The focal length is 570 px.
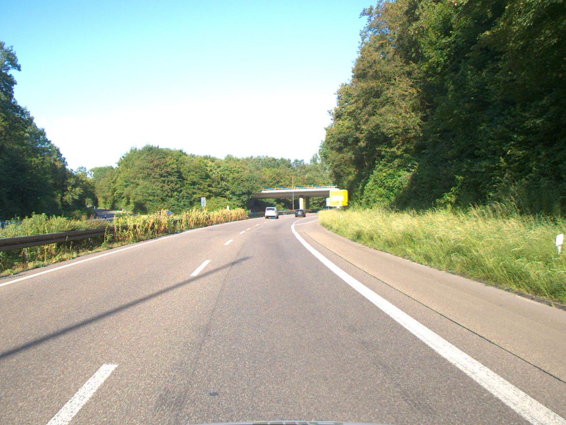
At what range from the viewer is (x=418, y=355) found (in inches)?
247

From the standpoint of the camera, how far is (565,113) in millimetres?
17335

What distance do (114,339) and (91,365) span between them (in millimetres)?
1257

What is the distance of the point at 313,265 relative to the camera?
15967 mm

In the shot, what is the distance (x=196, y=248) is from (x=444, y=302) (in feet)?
45.9

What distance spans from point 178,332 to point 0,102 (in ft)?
268

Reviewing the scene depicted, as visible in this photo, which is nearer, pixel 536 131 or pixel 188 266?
pixel 188 266

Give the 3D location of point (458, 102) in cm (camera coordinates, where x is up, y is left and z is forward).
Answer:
(488, -812, 2670)

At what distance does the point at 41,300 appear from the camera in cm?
948

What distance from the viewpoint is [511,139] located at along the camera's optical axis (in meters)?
21.3

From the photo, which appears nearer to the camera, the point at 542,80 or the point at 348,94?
the point at 542,80

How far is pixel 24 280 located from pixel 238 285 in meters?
4.58

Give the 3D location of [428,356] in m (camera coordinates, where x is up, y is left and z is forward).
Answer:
(-1.47, -1.56, 6.17)

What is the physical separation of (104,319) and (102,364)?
242 cm

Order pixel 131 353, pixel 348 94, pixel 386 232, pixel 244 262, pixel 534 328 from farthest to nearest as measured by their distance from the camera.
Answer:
pixel 348 94
pixel 386 232
pixel 244 262
pixel 534 328
pixel 131 353

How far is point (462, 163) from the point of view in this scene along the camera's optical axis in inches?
1029

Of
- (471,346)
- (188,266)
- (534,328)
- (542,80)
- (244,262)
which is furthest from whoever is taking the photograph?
(542,80)

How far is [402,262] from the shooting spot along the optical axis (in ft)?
56.6

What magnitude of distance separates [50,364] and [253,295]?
201 inches

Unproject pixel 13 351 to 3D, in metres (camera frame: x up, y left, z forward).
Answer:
(-1.44, 2.93, 6.14)

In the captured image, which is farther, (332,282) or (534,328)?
(332,282)

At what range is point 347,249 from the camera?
22.3m

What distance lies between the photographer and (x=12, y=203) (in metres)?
64.2
